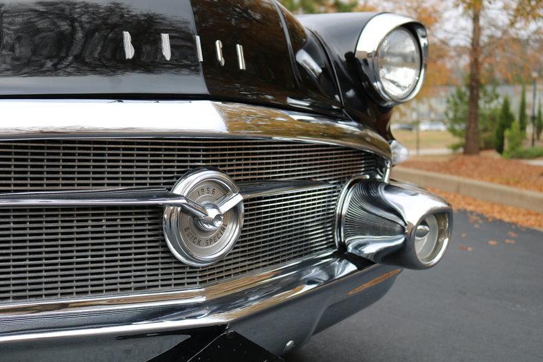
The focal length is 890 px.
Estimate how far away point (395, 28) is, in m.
2.069
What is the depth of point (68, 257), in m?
1.635
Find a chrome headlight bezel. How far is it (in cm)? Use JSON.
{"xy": [372, 54], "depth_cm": 206.4}
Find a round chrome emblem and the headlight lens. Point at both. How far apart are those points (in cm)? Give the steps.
Round chrome emblem: pixel (207, 227), depth ≈ 167.4 cm
Headlight lens: pixel (399, 63), depth ≈ 210.5 cm
Gap across the image ≈ 56.2 cm
Depth gap = 210.5 - 167.4 = 43.1 cm
Straight-line distance = √(gap across the image² + depth gap²) = √(56.2² + 43.1²) = 70.8 cm
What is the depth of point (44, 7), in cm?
169.6
